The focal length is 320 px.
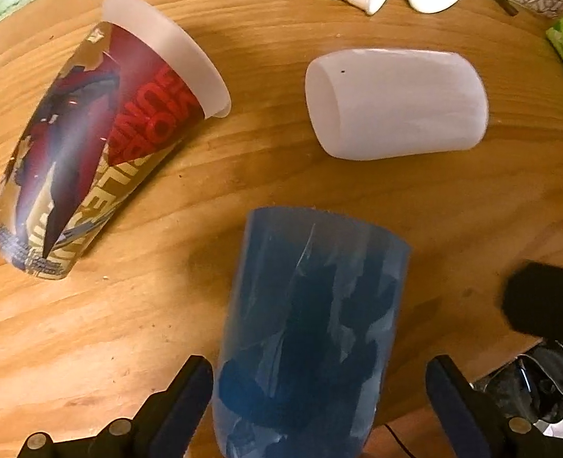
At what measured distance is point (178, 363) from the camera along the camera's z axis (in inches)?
5.72

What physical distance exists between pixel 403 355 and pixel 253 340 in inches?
4.54

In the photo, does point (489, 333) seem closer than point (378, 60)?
No

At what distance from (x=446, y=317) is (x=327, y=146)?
11.9cm

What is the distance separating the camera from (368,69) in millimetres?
139

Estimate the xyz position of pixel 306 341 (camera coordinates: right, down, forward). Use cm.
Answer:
(0.6, 2.7, 7.5)

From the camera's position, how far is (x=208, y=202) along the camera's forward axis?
166 millimetres

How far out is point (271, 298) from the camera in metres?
0.081

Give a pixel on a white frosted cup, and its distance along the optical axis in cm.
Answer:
(396,103), 14.0 cm

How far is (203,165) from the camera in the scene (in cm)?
17.1

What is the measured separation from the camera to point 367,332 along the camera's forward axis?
76 millimetres

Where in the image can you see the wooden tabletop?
[51, 334]

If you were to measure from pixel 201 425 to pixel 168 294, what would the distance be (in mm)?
69

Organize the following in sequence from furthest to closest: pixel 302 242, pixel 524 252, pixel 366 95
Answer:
pixel 524 252
pixel 366 95
pixel 302 242

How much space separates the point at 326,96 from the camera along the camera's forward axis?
0.478ft

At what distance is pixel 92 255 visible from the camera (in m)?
0.153

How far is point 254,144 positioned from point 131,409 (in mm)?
157

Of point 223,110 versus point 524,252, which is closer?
point 223,110

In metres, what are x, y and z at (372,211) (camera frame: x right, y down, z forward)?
(0.051, -0.010, 0.176)
